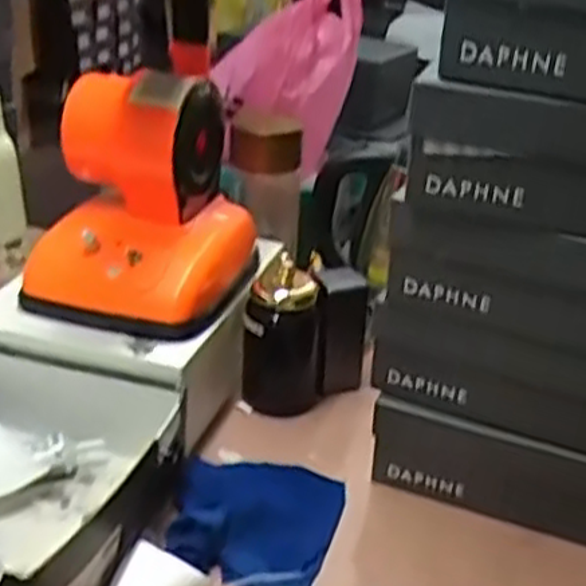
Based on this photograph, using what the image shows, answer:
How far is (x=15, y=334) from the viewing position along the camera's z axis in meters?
0.84

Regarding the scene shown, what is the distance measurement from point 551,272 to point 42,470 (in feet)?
1.48

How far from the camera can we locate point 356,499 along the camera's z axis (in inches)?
32.83

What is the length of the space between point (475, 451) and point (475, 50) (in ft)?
1.14

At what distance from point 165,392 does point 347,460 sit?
0.19m

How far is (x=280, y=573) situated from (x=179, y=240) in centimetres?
32.6

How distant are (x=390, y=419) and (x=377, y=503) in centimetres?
8.0

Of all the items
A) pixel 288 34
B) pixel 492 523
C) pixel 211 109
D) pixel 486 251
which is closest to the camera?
pixel 486 251

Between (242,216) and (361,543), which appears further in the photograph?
(242,216)

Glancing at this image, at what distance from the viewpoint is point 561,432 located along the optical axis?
0.73 m

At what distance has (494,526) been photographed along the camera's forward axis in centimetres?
78.5

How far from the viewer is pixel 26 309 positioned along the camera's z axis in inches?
33.54

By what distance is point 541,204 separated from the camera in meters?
0.65

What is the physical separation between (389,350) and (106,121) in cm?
33.1

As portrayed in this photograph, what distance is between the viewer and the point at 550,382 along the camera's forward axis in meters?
0.71

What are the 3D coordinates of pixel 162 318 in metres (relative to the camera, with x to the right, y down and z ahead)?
(-0.119, 0.024, 0.831)

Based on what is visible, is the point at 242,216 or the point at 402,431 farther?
the point at 242,216

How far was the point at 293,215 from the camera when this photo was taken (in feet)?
3.48

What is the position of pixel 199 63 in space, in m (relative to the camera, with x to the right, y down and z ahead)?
(-0.091, -0.222, 0.896)

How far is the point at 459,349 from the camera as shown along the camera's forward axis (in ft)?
2.42

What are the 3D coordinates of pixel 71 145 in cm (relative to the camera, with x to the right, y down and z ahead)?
(-21.0, -13.9, 87.9)

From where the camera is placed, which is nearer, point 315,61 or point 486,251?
point 486,251

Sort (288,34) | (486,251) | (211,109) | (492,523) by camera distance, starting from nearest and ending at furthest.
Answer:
(486,251)
(492,523)
(211,109)
(288,34)
